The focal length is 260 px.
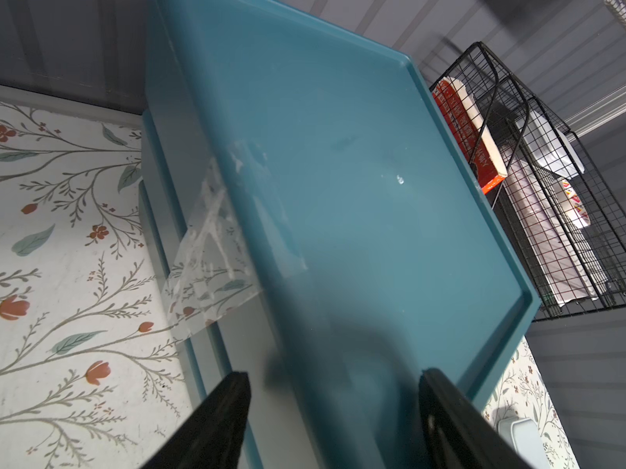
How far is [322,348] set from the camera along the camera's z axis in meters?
0.078

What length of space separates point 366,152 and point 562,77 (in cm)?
51.7

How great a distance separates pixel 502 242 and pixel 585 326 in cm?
60.5

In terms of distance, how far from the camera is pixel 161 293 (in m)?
0.245

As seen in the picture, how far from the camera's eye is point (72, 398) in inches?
7.96

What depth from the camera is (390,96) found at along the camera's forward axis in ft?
0.594

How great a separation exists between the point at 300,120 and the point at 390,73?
113 mm

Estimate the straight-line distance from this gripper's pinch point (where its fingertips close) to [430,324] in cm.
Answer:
5.4

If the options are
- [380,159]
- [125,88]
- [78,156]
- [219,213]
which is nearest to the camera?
[219,213]

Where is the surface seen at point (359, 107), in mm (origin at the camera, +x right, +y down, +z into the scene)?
(28, -71, 156)

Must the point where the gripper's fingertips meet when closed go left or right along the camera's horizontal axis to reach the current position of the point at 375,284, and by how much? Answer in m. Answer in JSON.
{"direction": "right", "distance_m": 0.021}

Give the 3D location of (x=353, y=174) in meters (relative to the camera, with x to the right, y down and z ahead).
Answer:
(0.021, -0.028, 0.131)

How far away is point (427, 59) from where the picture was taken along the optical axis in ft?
1.114

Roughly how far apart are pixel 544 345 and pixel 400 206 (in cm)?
72.5

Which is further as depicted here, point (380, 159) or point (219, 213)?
point (380, 159)

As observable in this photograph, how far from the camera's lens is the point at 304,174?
115 mm

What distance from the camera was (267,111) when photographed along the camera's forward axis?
0.116 meters

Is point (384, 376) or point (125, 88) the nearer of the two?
point (384, 376)

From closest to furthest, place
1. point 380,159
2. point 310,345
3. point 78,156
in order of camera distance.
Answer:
point 310,345
point 380,159
point 78,156

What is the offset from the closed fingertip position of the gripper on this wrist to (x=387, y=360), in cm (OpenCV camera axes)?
(2.2, -0.5, 0.3)

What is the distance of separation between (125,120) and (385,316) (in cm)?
32.9

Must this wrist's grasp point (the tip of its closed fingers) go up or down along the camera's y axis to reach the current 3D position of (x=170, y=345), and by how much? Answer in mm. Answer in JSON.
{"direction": "down", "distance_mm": 42}

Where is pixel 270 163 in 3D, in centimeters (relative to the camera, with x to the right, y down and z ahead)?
(-1.6, -2.7, 10.6)

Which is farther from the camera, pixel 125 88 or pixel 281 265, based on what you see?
pixel 125 88

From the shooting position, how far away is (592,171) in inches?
19.78

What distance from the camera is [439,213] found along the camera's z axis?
15.8 centimetres

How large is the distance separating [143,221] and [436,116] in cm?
26.4
